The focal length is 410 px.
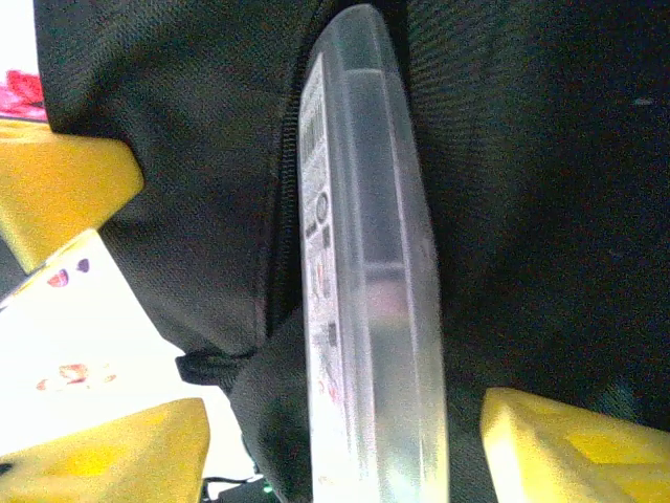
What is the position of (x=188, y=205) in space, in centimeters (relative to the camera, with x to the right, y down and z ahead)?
(-4.6, -1.4, 12.4)

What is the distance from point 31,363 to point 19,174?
24.62 inches

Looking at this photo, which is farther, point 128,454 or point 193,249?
point 193,249

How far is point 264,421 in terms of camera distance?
0.131 meters

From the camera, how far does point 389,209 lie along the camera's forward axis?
0.266ft

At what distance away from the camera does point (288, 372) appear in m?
0.125

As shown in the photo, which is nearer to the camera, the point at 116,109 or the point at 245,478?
the point at 116,109

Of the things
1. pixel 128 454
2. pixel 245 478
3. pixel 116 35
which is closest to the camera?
pixel 128 454

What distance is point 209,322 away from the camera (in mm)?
135

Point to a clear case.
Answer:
(366, 262)

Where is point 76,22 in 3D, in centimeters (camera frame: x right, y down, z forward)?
(-7.0, -6.2, 10.8)

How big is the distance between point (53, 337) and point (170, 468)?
0.640 meters

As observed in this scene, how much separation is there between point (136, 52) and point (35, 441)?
2.420 ft

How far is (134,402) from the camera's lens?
0.672m

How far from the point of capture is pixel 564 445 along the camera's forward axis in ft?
0.215

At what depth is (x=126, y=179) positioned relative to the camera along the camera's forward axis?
118 mm

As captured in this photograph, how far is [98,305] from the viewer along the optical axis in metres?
0.597

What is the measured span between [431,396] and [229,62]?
96 mm
